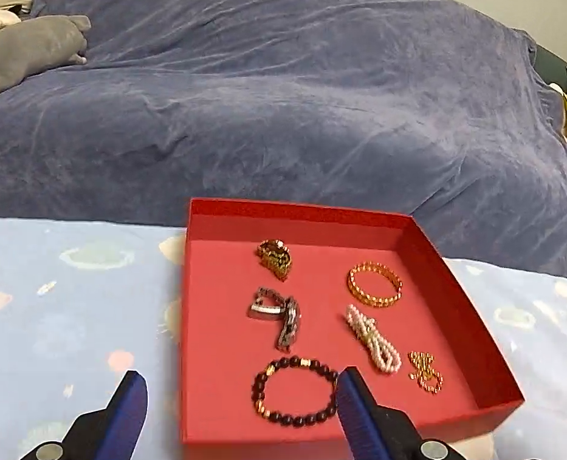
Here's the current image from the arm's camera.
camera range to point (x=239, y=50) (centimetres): 106.2
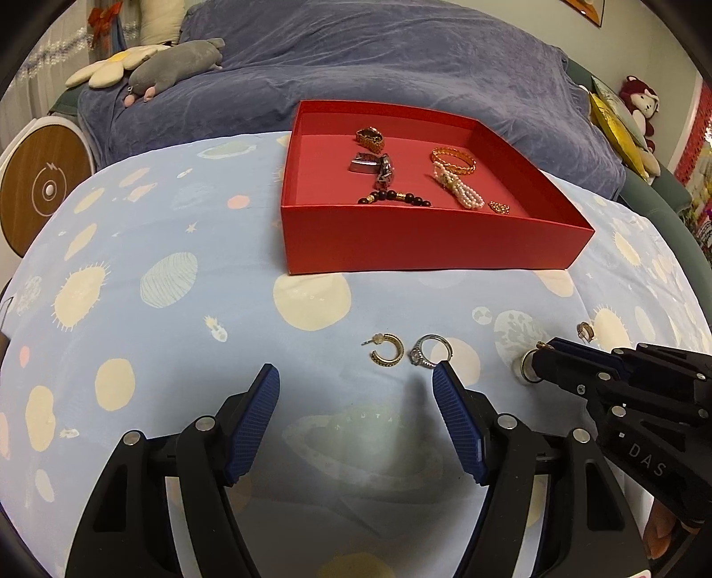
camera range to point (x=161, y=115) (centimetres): 55.4
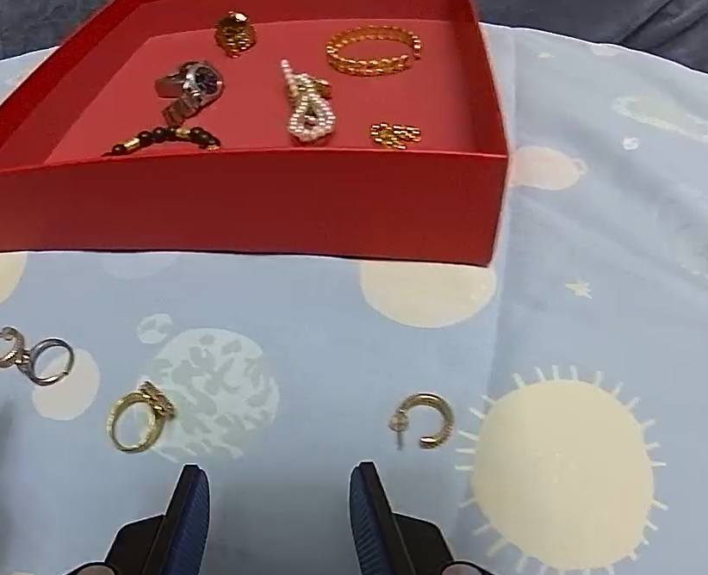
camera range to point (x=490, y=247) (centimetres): 18.8
